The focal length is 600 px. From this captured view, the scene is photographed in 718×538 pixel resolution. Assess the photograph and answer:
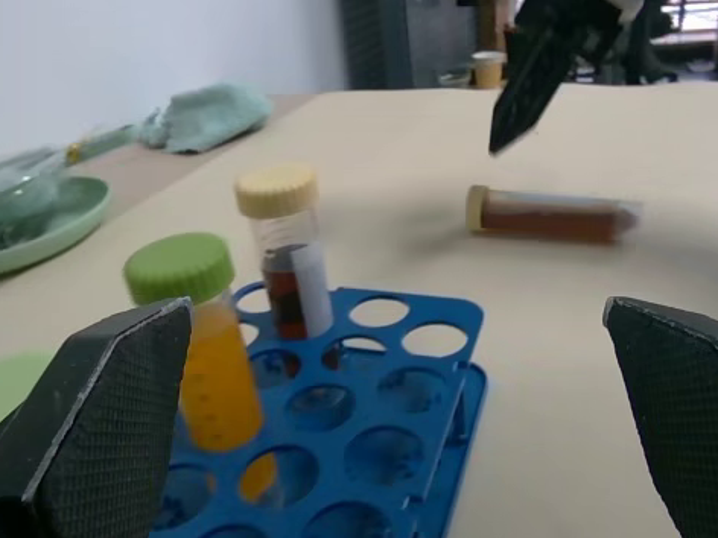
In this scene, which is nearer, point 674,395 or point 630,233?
point 674,395

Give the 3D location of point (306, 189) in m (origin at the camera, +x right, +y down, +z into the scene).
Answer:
(-0.021, -0.032, 0.243)

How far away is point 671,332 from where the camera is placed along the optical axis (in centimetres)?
8.3

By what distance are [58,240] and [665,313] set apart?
1.678 ft

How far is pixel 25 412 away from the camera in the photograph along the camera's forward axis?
0.063 meters

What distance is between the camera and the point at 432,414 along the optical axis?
0.221 metres

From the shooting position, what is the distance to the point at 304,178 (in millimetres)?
245

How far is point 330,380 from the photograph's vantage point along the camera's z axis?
0.242 meters

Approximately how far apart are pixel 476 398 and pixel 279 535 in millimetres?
135

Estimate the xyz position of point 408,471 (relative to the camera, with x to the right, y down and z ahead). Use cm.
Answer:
(1.7, 6.8, 20.0)

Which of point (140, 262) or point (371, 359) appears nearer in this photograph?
point (140, 262)

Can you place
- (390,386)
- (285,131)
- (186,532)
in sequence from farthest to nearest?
(285,131)
(390,386)
(186,532)

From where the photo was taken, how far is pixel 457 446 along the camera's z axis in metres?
0.258

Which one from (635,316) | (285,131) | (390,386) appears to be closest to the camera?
(635,316)

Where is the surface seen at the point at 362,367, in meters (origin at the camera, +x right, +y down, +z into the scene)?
(0.002, 0.041, 0.251)

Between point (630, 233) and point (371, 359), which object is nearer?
point (371, 359)

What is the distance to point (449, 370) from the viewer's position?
0.791 ft

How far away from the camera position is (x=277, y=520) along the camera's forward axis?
18.3 cm

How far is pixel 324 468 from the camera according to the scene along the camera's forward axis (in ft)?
0.655

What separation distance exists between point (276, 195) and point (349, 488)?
11.3 centimetres

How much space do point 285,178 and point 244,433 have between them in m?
0.102

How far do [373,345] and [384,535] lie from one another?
0.354 ft

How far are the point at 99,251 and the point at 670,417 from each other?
0.503 meters
